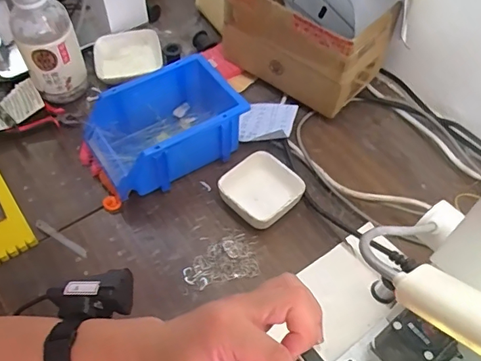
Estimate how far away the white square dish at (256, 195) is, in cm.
55.8
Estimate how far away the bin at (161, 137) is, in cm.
58.9
